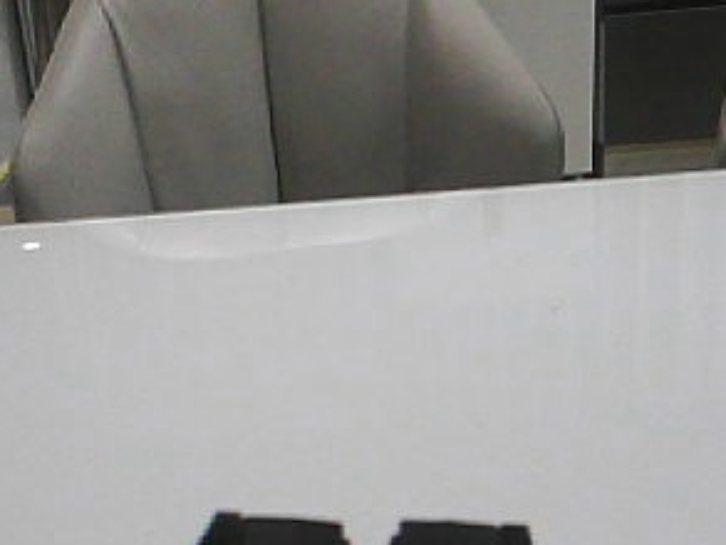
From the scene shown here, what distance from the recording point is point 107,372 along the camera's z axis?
2.096 ft

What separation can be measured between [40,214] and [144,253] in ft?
0.746

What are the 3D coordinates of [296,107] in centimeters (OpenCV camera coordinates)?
(-6.3, -15.4, 115.0)

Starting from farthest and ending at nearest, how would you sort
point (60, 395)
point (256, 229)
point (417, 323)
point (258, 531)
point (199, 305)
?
point (256, 229) → point (199, 305) → point (417, 323) → point (60, 395) → point (258, 531)

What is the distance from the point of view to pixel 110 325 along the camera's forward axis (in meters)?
0.699

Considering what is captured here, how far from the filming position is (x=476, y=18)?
1.126 m

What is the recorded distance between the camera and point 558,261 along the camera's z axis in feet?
2.450

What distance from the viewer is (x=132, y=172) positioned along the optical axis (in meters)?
1.089

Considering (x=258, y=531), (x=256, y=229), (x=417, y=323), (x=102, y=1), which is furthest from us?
(x=102, y=1)

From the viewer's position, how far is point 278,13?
114.9 centimetres

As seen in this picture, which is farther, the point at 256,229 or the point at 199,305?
the point at 256,229

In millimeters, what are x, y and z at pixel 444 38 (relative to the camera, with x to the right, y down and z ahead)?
(74, -211, 1110)

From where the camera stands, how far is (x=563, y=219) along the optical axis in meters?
0.822

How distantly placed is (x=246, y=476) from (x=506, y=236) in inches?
13.03

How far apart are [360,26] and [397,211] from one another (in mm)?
323

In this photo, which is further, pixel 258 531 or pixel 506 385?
pixel 506 385

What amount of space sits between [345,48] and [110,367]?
56.9 centimetres

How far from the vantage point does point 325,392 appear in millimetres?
598

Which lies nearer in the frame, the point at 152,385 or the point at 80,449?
the point at 80,449

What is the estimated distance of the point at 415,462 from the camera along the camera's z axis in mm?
524

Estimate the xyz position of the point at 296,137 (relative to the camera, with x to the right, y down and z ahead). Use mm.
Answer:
(-63, -127, 1153)

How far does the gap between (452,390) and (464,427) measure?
0.040 meters

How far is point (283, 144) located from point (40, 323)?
486 mm
